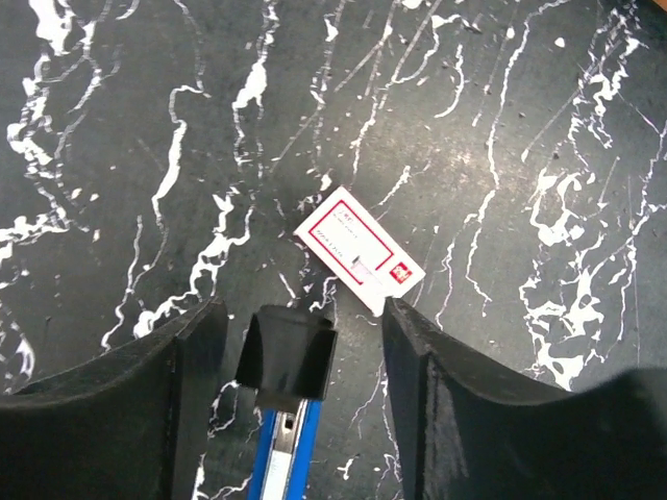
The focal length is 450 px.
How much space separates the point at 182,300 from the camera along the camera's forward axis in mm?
281

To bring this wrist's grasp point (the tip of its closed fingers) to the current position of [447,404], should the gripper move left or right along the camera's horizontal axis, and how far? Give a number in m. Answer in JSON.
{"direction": "right", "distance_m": 0.029}

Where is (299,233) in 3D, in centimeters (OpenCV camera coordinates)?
(-1.9, -0.9, 25.4)

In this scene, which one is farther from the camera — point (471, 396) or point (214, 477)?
point (214, 477)

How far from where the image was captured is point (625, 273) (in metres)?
0.261

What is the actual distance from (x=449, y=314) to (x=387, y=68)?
0.480ft

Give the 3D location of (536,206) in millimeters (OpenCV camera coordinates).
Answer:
(115, -25, 258)

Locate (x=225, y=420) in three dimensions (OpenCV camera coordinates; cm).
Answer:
(-7.1, 11.2, 29.3)

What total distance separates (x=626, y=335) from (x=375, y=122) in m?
0.193

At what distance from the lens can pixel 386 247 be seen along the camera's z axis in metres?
0.252

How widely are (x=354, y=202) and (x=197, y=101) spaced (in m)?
0.110

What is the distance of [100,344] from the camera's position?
0.951 ft

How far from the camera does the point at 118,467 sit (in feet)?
0.231

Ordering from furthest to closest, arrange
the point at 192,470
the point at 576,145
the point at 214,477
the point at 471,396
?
the point at 214,477
the point at 576,145
the point at 192,470
the point at 471,396

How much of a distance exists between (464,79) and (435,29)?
0.031m

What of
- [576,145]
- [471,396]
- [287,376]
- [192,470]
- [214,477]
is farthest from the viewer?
[214,477]

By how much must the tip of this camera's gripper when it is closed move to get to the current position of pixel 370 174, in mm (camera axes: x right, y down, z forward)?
(32, -63, 113)

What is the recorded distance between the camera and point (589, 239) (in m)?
0.259

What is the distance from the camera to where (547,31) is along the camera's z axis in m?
0.243

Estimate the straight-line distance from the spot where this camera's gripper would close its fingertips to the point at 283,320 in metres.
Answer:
0.017

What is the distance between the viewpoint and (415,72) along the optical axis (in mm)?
251

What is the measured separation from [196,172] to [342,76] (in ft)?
0.333

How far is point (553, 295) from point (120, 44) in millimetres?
292

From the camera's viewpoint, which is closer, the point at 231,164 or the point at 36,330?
the point at 231,164

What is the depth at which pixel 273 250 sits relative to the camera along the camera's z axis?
0.894 ft

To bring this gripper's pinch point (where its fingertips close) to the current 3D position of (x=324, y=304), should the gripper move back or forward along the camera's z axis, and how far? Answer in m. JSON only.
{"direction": "forward", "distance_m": 0.127}

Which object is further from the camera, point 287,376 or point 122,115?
point 122,115
